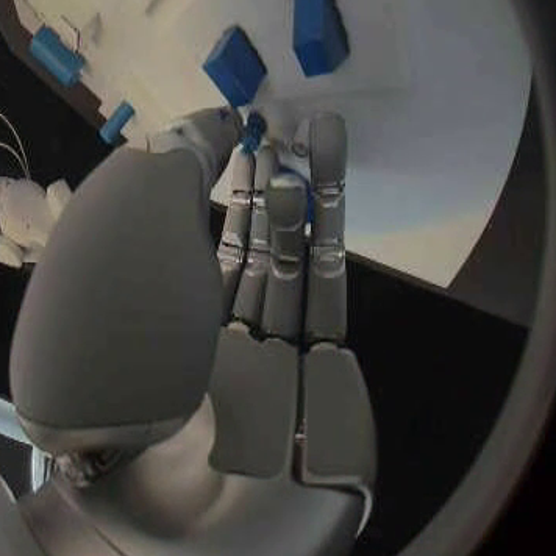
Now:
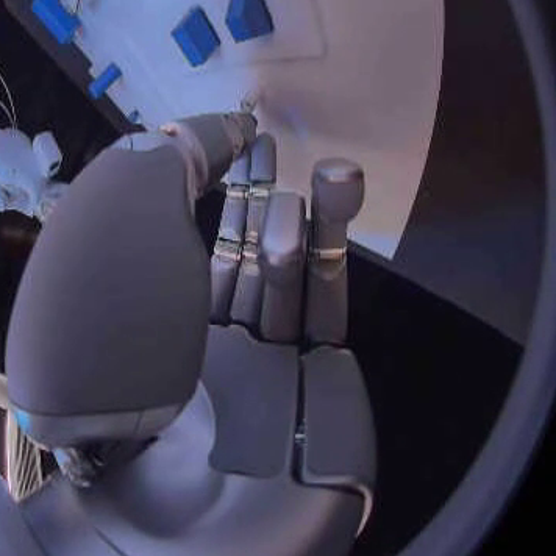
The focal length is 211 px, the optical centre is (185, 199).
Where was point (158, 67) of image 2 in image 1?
[180, 104]
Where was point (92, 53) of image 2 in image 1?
[102, 92]
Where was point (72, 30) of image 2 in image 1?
[76, 69]
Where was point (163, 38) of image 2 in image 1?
[188, 70]
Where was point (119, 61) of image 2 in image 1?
[132, 100]
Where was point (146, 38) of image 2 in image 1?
[163, 71]
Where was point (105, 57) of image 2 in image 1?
[116, 95]
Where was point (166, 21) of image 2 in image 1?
[192, 49]
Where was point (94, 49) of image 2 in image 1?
[103, 87]
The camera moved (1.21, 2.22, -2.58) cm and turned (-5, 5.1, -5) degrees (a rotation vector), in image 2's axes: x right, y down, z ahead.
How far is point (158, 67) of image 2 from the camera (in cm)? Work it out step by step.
Match in image 1: (180, 104)
Lens distortion: too large to triangulate
Depth by eye ~ 17.2 cm
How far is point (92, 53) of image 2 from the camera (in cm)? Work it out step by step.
Match in image 1: (102, 92)
Lens distortion: too large to triangulate
Depth by eye ~ 24.7 cm
